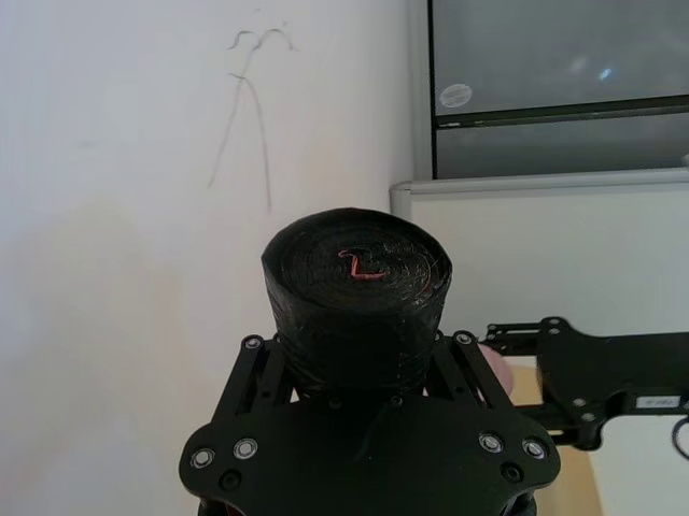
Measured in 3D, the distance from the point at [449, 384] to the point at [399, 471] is 4.2cm.
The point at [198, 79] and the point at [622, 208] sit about 78.8cm from each other.
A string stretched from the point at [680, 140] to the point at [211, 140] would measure 130.8cm.
